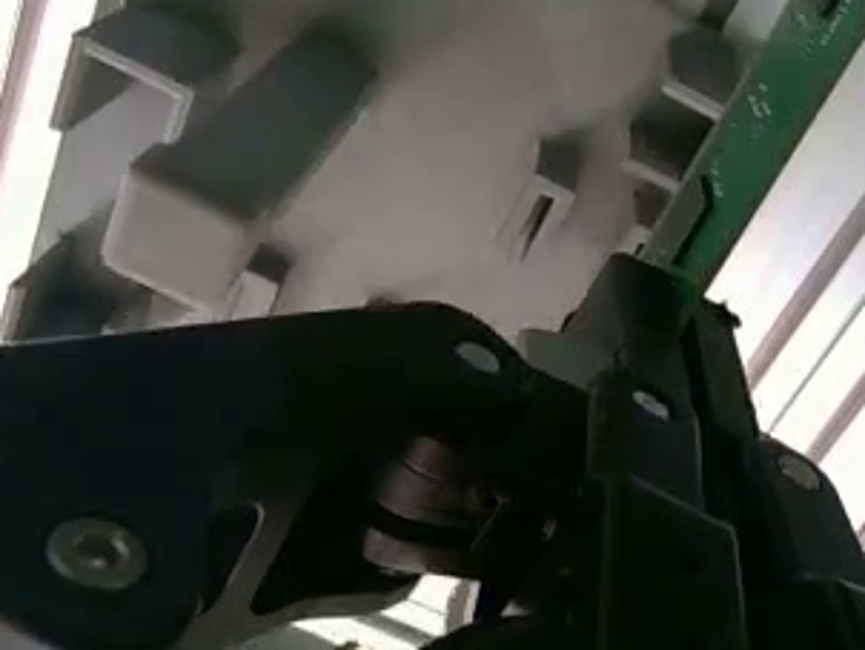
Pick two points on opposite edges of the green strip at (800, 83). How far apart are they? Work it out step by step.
Actual span ≈ 1.2 cm
Edges: (758, 57), (826, 100)
Apparent span = √((826 − 758)² + (100 − 57)²) = 80 px
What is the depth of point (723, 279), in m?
0.407
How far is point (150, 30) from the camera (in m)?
0.345
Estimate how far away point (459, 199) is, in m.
0.389
